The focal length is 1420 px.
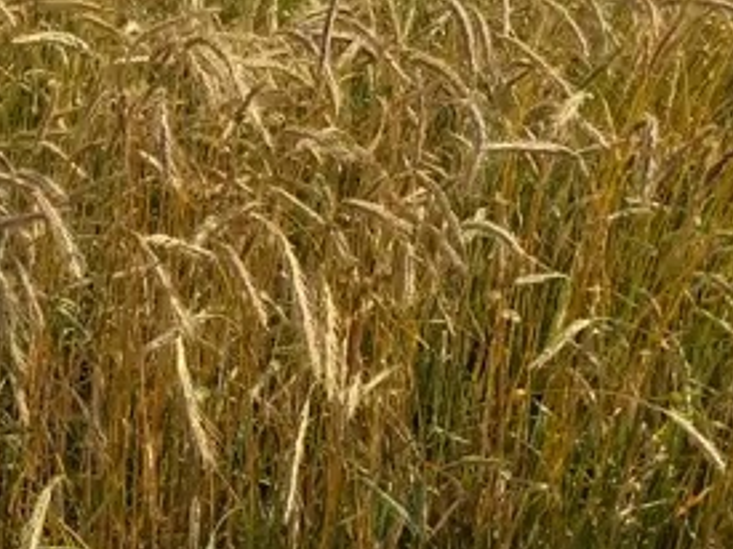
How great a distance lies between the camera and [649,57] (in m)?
1.71

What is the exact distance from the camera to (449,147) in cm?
178

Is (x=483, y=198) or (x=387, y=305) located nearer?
(x=387, y=305)

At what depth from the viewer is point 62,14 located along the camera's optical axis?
200 centimetres

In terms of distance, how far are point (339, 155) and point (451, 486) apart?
395 millimetres

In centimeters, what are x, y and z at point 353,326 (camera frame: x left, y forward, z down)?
(1, 141, 5)

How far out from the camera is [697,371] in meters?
1.67

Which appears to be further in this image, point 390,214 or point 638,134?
point 638,134

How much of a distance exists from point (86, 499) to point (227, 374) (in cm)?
18

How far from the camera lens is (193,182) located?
1.36m

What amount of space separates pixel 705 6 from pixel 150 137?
71cm

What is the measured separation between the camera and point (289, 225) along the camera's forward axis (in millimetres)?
1521

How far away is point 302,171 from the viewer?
162 cm

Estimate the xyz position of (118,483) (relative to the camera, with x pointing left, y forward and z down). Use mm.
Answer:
(228, 1297, 193)

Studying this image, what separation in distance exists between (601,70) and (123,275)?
0.75m

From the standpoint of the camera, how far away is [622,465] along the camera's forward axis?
1528 mm

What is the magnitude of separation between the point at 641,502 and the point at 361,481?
34 cm

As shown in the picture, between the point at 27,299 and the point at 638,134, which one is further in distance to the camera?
the point at 638,134

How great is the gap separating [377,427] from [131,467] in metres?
0.26

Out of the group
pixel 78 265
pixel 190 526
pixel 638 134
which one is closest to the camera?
pixel 78 265

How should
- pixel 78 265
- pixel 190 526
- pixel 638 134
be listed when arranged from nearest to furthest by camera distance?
pixel 78 265 → pixel 190 526 → pixel 638 134

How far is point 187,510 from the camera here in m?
1.36

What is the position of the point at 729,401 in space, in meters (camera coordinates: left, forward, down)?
(-0.37, 1.51, 0.13)
